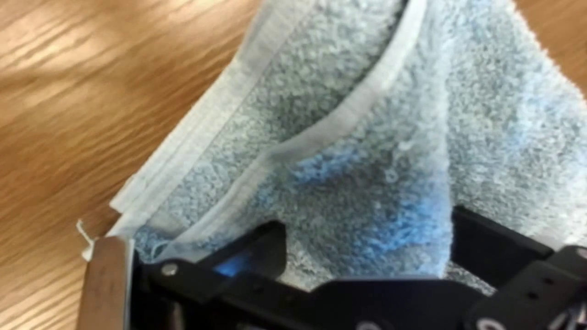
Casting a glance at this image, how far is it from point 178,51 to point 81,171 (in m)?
0.058

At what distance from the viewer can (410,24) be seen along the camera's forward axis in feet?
0.373

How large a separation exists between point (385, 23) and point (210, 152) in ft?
0.250

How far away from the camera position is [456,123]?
13.0 cm

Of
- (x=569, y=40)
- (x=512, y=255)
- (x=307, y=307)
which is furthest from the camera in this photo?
(x=569, y=40)

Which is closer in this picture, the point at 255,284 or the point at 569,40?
the point at 255,284

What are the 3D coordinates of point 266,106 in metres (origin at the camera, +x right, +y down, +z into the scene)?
(-0.010, -0.022, 0.122)

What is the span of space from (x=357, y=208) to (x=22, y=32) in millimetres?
131

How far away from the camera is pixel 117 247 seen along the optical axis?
0.343 ft

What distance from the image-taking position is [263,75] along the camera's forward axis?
119 millimetres

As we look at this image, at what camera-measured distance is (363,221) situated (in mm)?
131

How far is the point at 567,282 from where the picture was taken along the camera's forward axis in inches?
3.22

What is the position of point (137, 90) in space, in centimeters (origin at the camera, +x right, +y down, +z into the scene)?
(-5.7, -2.7, 12.3)

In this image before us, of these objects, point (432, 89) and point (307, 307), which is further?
point (432, 89)

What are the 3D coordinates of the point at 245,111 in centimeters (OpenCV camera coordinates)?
(-1.8, -2.0, 12.3)

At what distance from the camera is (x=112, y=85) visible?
121 millimetres

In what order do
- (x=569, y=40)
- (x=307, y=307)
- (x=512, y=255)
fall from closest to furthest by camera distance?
(x=307, y=307) → (x=512, y=255) → (x=569, y=40)

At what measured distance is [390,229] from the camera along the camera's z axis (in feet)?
0.430

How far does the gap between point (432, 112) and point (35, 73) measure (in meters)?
0.139

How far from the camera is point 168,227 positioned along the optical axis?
0.131 meters

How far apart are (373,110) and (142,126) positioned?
8.5 centimetres

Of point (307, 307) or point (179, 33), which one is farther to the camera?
point (179, 33)

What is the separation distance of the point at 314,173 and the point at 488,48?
8.1 cm
